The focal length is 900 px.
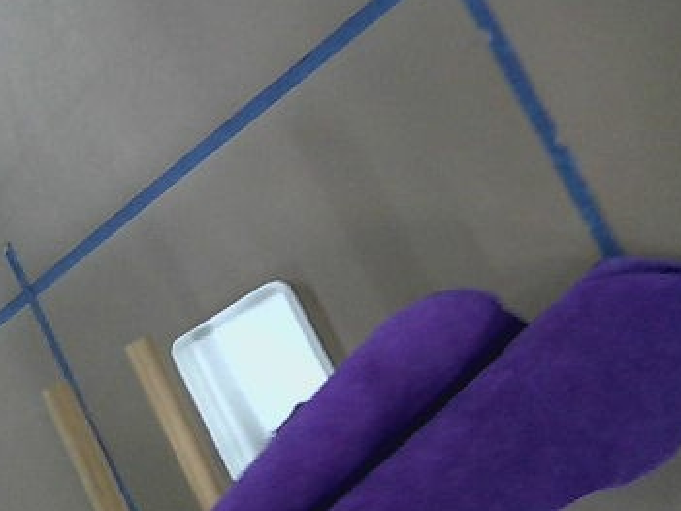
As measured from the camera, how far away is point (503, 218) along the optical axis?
44.8 cm

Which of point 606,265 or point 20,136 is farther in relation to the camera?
point 20,136

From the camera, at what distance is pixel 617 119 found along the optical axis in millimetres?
408

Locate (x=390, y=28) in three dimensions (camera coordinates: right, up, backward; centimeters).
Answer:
(2.5, 11.4, -45.7)

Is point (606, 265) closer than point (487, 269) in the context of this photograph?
Yes

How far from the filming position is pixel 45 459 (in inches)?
27.84

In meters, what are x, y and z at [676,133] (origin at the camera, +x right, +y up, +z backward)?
(0.141, 0.052, -0.397)

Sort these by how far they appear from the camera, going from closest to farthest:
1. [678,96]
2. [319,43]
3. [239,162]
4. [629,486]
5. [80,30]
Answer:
[678,96], [629,486], [319,43], [239,162], [80,30]

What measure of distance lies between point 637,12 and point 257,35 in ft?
0.667

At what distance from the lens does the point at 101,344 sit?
637mm

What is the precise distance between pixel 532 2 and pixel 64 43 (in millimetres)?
321

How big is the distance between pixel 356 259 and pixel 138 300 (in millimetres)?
182

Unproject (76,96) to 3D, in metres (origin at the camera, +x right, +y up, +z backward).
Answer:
(-0.178, 0.108, -0.594)

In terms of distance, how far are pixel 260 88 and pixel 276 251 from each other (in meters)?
0.095

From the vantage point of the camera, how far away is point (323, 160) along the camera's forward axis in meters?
0.498

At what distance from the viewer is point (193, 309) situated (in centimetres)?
57.8

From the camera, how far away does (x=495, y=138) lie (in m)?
0.441

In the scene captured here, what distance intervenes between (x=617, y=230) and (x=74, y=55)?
366mm

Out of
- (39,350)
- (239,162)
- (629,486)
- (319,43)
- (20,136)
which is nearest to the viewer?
(629,486)

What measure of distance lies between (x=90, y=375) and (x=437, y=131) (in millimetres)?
341

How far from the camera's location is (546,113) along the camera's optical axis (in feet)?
1.395

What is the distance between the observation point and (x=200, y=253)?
562 millimetres

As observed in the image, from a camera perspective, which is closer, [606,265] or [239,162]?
[606,265]
